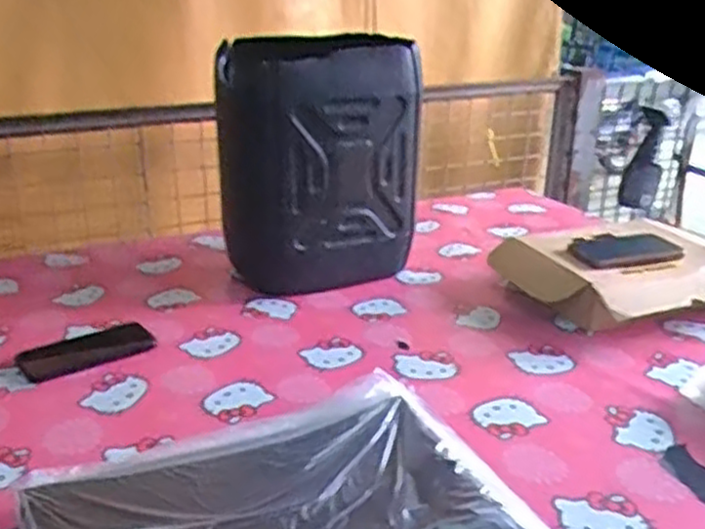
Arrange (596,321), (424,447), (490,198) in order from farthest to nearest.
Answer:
1. (490,198)
2. (596,321)
3. (424,447)

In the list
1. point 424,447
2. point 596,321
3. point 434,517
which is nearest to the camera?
point 434,517

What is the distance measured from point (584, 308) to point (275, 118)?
1.699 feet

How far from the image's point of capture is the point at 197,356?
99.5 cm

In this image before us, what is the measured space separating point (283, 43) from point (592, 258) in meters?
0.551

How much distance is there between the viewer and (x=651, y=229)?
124.8cm

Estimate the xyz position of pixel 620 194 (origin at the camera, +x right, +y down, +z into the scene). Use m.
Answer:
(0.714, -0.186, 2.014)

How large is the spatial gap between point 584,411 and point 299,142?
52.9 cm

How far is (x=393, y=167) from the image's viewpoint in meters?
1.164

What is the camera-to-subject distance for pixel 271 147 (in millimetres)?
1121

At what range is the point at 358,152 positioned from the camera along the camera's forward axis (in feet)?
3.678

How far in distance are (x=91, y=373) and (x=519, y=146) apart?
1219 mm

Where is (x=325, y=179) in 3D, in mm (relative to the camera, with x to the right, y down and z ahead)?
(-39, -125, 1110)

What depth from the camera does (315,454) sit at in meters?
0.733

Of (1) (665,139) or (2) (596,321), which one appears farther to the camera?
(1) (665,139)

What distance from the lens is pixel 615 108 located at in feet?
6.395

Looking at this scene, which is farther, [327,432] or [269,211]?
[269,211]

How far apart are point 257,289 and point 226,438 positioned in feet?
1.681

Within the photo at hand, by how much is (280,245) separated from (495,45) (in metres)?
1.102

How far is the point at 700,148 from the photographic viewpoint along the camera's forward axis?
6.850 feet

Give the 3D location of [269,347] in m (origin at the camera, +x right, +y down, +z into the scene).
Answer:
(-0.112, 0.112, 1.017)

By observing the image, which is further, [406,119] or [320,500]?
[406,119]

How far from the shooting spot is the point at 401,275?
49.58 inches
